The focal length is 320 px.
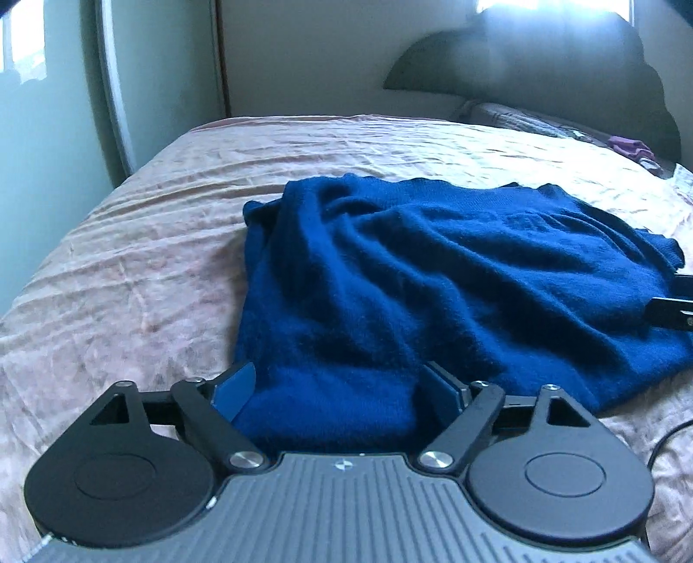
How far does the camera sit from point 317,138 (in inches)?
18.97

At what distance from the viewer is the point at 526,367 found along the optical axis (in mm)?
151

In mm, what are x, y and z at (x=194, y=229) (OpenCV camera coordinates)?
(-136, -56, 270)

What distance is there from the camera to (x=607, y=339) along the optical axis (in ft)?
0.47

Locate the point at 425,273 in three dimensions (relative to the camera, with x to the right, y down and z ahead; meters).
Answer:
(0.054, -0.011, 0.204)

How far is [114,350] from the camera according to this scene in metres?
0.17

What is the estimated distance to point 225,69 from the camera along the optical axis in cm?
116.0

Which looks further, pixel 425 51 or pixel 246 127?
pixel 425 51

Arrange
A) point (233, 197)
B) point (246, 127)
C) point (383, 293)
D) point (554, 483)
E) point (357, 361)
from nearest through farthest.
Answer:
point (554, 483) → point (357, 361) → point (383, 293) → point (233, 197) → point (246, 127)

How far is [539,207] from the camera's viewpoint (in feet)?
0.97

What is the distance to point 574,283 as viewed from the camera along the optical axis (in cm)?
18.2

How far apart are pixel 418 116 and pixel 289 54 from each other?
0.66 m

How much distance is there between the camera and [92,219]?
29.9cm

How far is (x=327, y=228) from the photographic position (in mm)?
235

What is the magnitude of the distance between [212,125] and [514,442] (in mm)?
728

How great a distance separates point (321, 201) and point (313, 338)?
5.00 inches

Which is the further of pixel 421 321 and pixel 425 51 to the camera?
pixel 425 51

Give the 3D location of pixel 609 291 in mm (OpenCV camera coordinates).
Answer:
(187, 0, 167)

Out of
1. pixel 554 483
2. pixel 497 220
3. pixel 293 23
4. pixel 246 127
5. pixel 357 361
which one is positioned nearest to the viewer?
pixel 554 483

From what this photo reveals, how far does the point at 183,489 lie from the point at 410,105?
1552 mm

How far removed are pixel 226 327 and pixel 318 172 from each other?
0.24 metres

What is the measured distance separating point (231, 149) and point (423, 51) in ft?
3.87

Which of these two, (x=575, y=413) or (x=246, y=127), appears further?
(x=246, y=127)
